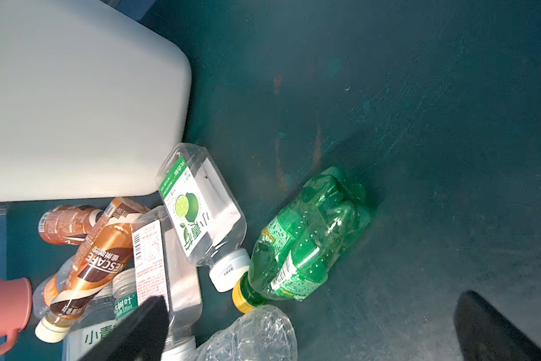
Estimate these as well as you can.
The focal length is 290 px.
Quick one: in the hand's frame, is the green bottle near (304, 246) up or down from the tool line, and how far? 8.5 centimetres down.
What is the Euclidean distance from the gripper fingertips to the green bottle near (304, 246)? Roughly 13.9 centimetres.
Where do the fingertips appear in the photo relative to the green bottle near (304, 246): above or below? Below.
